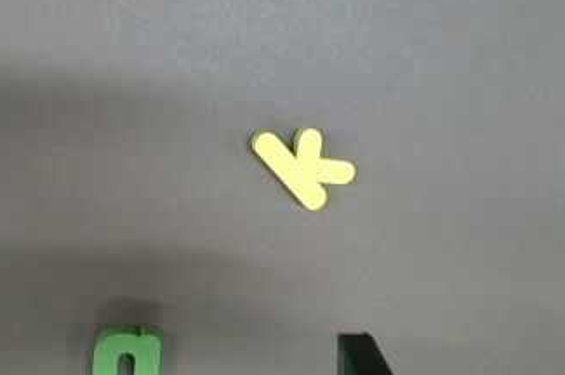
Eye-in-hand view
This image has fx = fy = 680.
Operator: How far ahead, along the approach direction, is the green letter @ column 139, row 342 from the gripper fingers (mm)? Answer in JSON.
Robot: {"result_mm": 65}
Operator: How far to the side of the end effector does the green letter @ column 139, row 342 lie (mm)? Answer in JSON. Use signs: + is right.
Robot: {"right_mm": -7}
